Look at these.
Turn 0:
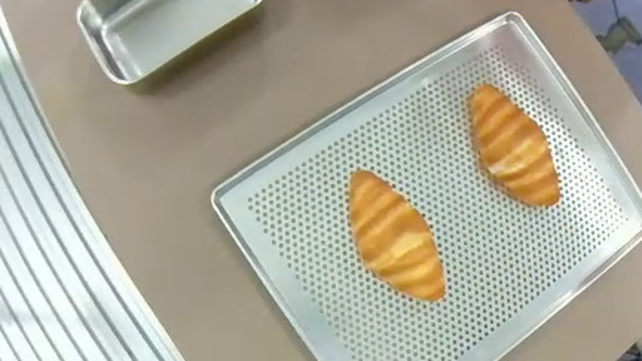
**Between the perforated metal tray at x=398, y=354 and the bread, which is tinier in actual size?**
the bread

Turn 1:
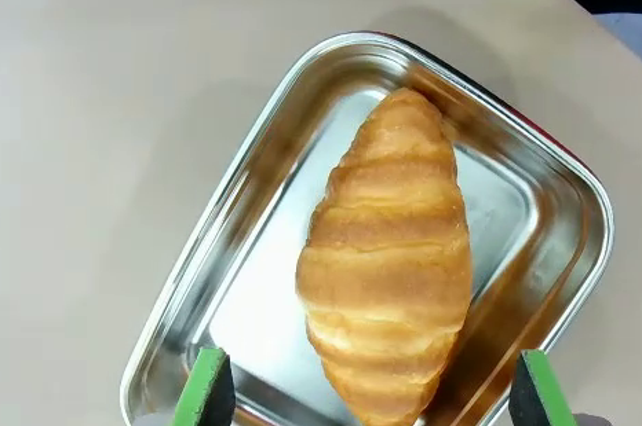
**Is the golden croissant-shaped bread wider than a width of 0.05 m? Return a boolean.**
true

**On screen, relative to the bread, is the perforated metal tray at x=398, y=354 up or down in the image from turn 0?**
down

